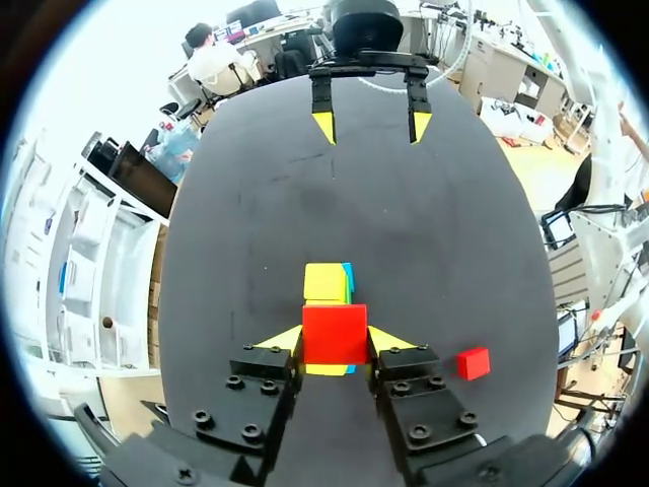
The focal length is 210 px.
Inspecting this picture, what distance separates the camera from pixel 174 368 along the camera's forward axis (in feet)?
0.806

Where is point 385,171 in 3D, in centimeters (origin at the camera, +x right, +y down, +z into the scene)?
(7.9, -11.7, 30.7)

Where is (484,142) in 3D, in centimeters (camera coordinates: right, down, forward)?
(29.4, -20.8, 30.5)

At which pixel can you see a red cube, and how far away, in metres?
(334,334), 0.098 metres

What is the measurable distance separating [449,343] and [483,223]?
176 millimetres

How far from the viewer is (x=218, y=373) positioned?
0.238 m

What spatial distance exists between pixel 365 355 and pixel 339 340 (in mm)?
15

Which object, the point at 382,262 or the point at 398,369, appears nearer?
the point at 398,369

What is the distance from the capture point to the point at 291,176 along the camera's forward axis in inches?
12.99

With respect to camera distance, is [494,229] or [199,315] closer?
[494,229]

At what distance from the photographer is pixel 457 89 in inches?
57.19

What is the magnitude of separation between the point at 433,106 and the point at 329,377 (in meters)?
0.531

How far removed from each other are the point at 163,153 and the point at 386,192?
1.939 metres

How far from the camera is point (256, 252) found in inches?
11.55

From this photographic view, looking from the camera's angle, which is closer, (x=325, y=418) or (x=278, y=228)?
(x=325, y=418)

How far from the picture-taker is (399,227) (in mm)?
275

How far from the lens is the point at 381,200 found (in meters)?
0.292

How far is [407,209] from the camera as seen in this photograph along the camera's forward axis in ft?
0.924
